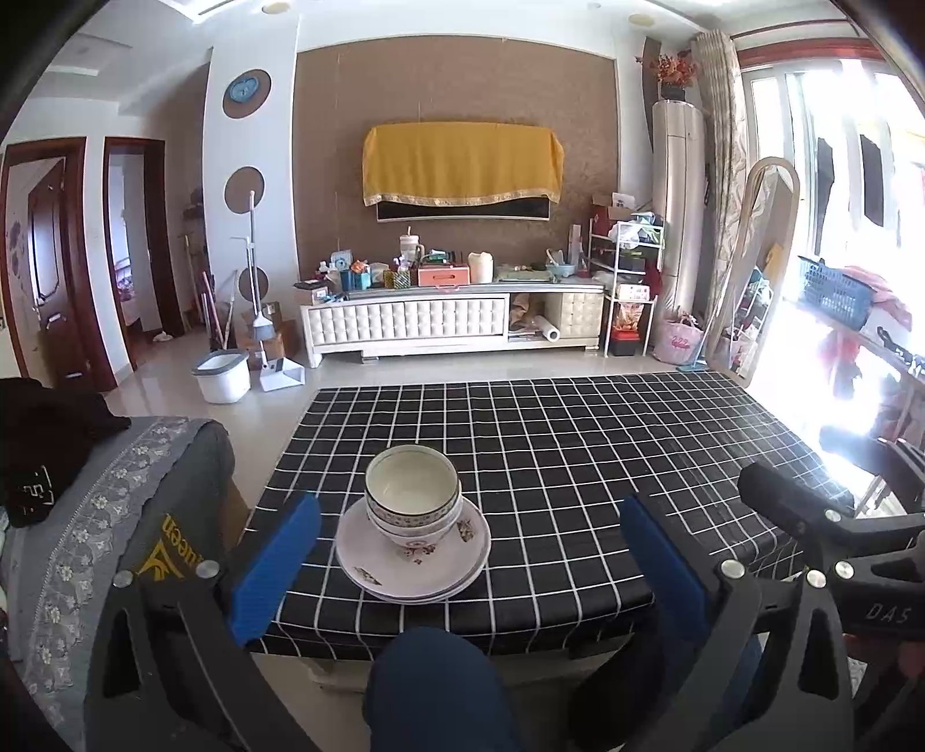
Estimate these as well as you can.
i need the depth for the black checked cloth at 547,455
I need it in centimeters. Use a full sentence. The depth of the black checked cloth at 547,455 is 58.0 centimetres.
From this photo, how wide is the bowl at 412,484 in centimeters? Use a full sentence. The real-world width of the bowl at 412,484 is close to 9.9 centimetres.
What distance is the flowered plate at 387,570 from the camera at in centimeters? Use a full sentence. The camera's distance to the flowered plate at 387,570 comes out to 35.9 centimetres.
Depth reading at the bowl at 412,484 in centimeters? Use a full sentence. From the lens, the bowl at 412,484 is about 35.9 centimetres away.
